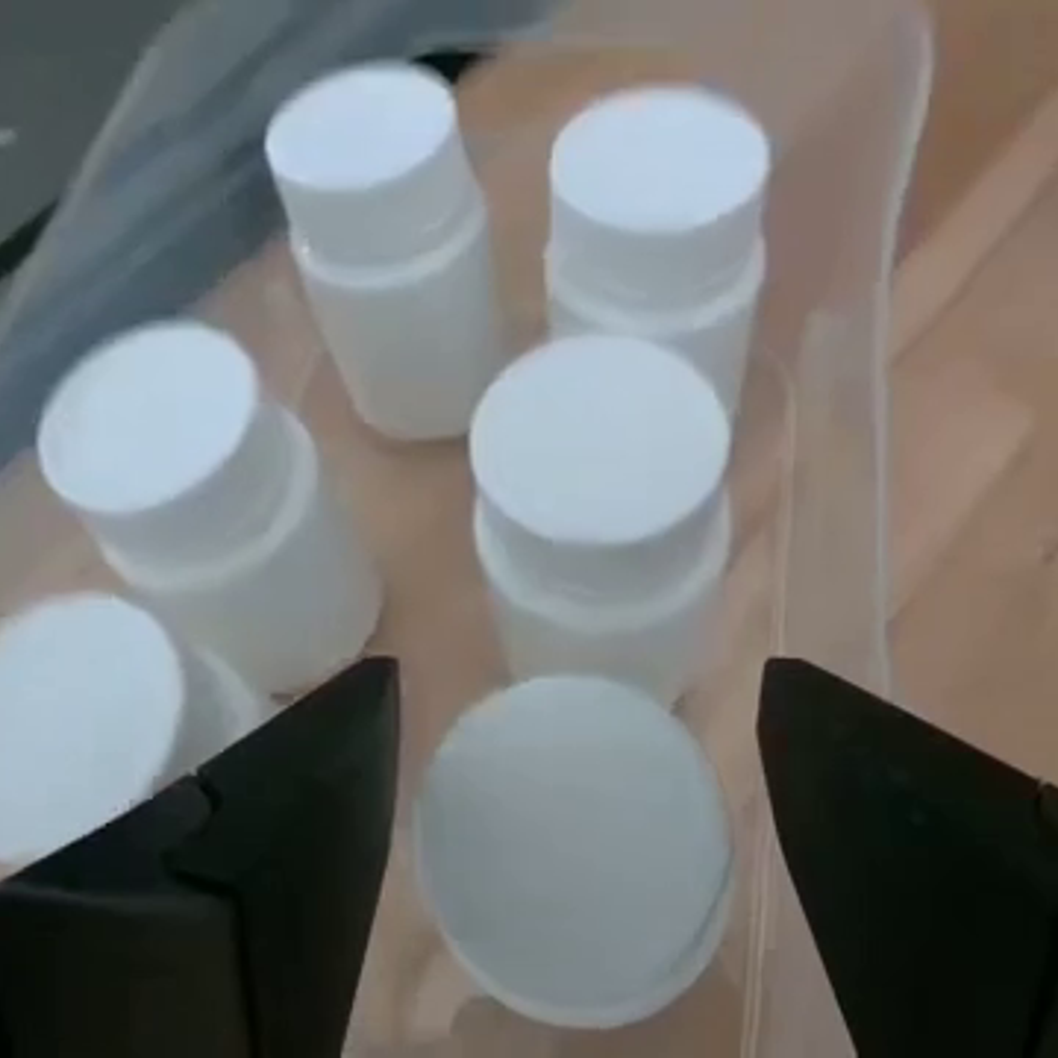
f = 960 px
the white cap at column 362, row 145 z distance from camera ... 16 cm.
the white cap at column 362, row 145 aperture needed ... 3 cm.
